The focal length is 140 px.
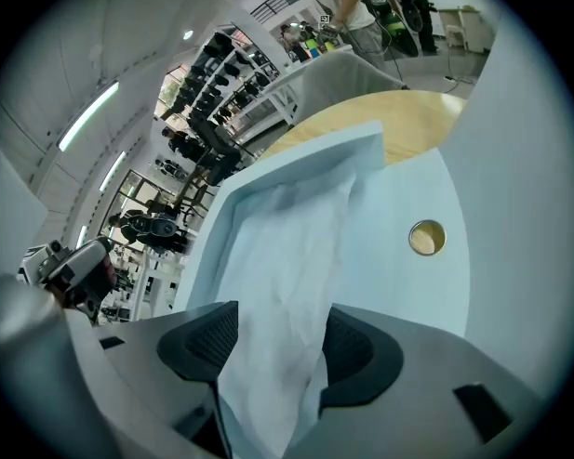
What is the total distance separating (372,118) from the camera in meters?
0.17

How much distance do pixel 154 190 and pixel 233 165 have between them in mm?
4776

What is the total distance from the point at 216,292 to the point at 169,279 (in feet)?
3.76

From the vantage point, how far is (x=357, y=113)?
7.73 inches

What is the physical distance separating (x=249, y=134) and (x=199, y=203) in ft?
5.71

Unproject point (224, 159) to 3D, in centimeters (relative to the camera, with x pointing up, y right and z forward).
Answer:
(92.2, -80.3, 164.4)

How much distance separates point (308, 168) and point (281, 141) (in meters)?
0.23

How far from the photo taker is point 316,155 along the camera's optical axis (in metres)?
0.12

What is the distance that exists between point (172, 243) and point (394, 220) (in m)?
3.19

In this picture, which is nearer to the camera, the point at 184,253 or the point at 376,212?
the point at 376,212

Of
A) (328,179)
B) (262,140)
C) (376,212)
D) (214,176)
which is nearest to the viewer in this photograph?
(376,212)

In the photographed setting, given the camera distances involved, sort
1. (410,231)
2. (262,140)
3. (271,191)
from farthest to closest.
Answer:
1. (262,140)
2. (271,191)
3. (410,231)

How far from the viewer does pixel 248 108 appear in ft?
6.08

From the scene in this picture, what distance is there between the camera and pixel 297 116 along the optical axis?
540 mm

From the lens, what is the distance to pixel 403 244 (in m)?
0.09

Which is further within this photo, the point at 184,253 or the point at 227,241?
the point at 184,253

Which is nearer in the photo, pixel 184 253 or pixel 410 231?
pixel 410 231

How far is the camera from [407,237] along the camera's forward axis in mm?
92

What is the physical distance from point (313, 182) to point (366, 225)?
0.225 feet

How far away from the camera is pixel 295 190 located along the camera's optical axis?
0.16 meters

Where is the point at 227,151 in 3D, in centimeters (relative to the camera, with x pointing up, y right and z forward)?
(98.2, -73.8, 156.9)

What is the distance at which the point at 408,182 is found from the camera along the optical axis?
10.5 centimetres

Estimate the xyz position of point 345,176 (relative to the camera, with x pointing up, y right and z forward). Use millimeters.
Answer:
(51, 55, 125)
